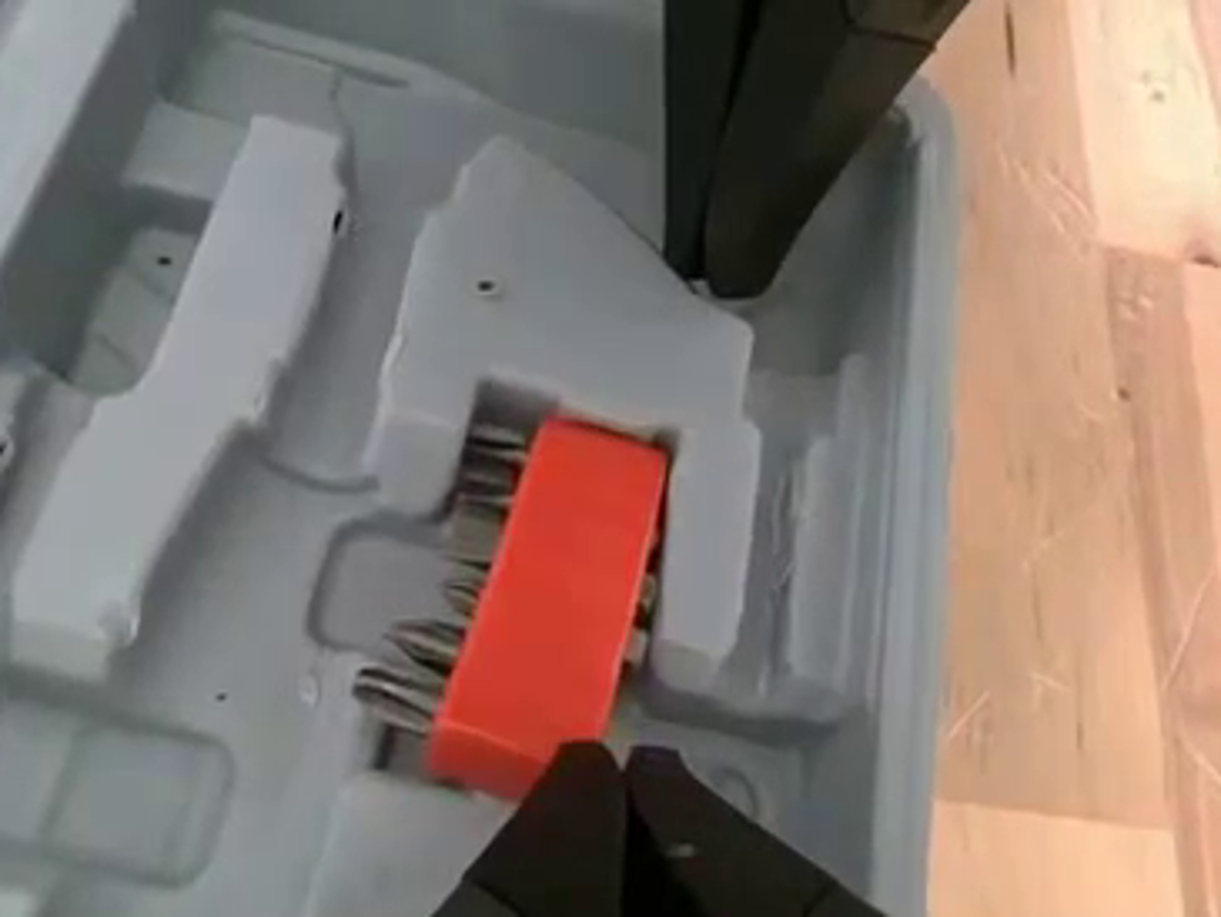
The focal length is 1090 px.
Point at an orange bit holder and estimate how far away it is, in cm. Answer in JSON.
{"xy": [530, 701], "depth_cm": 11.1}
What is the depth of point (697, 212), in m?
0.137
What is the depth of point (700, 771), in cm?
12.3
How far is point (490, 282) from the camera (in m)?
0.134
